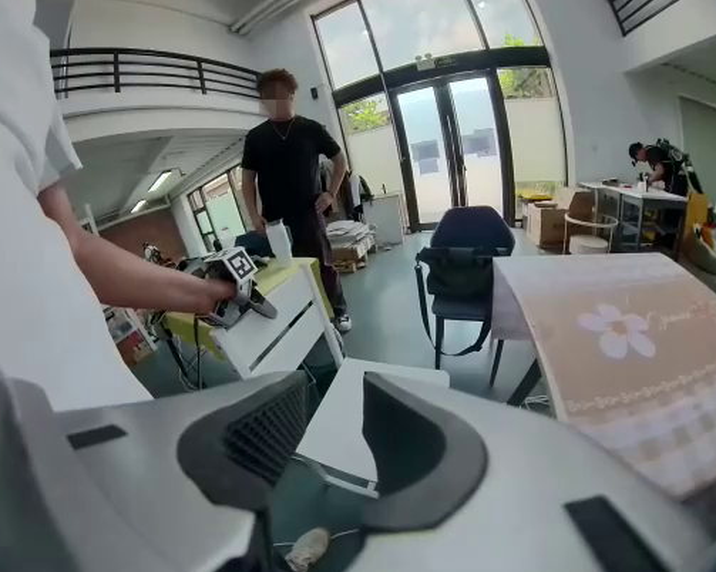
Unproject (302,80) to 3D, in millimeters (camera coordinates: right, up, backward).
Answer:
(-897, 3571, -2713)

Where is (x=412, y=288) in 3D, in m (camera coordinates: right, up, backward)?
(0.529, -0.024, -2.086)

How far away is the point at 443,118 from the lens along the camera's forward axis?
8.728 ft

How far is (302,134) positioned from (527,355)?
1873 millimetres

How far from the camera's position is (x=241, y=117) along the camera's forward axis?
2587 mm

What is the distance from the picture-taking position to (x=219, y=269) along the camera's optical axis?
0.387 m

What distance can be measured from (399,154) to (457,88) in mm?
1404

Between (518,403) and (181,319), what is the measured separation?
4.611 ft

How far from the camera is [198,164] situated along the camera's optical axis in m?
3.664

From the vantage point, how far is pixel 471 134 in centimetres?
263.5

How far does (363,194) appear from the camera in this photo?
10.261ft

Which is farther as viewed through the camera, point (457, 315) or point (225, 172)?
point (225, 172)

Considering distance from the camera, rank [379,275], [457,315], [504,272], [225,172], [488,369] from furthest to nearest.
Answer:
[225,172] → [379,275] → [488,369] → [457,315] → [504,272]

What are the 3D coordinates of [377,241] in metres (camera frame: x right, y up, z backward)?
(0.324, 0.717, -3.395)

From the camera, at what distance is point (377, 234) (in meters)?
3.354

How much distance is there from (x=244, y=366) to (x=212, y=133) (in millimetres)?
3709

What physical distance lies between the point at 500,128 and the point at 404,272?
2666mm

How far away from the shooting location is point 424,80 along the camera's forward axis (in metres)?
2.401

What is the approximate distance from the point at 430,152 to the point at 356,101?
1.536 meters

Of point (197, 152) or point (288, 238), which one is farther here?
point (197, 152)

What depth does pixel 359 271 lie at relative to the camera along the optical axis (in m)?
2.722

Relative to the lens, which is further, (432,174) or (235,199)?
(235,199)

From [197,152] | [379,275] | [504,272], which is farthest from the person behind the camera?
[197,152]
